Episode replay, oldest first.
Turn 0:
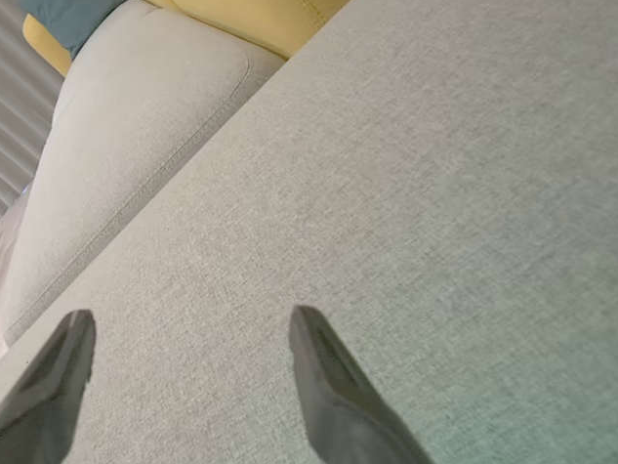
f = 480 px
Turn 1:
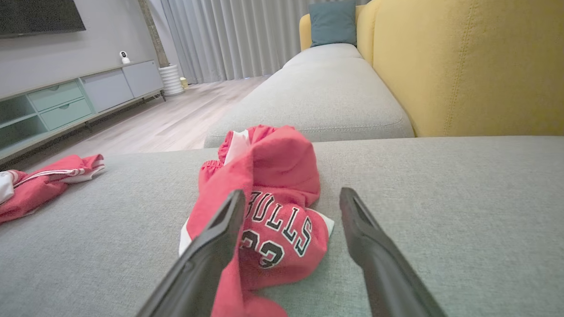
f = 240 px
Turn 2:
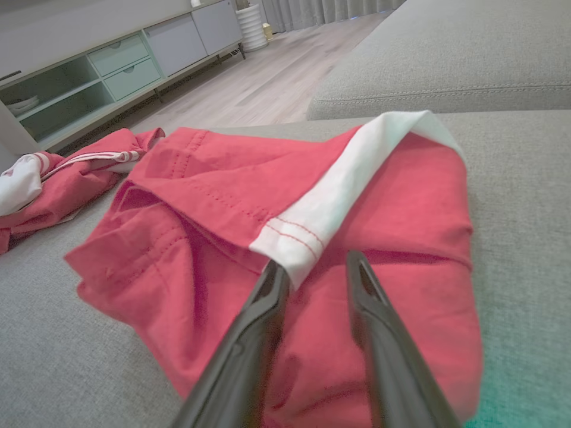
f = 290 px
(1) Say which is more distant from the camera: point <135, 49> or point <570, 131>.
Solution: point <135, 49>
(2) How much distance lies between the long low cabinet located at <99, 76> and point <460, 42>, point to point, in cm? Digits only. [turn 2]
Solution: 212.2
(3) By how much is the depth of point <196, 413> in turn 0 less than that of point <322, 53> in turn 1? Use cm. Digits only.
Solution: 159.4
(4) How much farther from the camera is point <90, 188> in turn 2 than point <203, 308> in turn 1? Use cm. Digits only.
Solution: 24.2
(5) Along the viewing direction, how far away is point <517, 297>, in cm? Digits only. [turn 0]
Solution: 15.8
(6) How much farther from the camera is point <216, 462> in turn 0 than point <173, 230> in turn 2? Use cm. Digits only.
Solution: 5.4
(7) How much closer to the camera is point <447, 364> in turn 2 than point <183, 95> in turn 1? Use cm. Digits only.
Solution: 315.1
